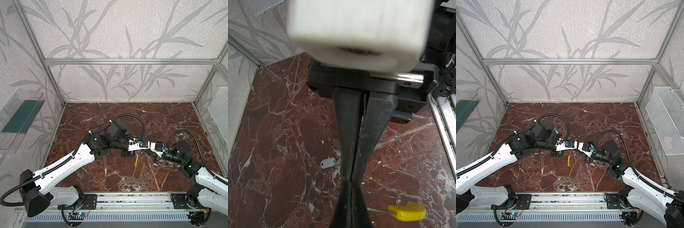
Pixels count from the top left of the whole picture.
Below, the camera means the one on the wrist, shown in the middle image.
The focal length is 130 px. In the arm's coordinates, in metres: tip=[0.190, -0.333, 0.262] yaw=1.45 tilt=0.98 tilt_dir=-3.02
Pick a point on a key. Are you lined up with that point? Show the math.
Key: pixel (327, 163)
Where the gripper would land if lowered vertically: (387, 186)
Offset right in the image ≈ -0.157 m
Offset up in the image ≈ 0.056 m
Image right, in the arm's axes = (cos(yaw), sin(yaw)) = (cos(1.45), sin(1.45)) = (0.121, 0.993)
Image up, in the arm's axes = (-sin(yaw), cos(yaw)) = (-0.993, 0.121)
Move = offset right · image right + offset up · image up = -0.157 · (0.121, 0.993) + 0.056 · (-0.993, 0.121) = (-0.075, -0.149) m
New position = tip + move = (0.190, -0.333) + (-0.075, -0.149) = (0.115, -0.482) m
Distance to move = √((-0.075)² + (-0.149)²) = 0.167 m
Lined up (within 0.02 m)? 0.167 ≥ 0.02, so no
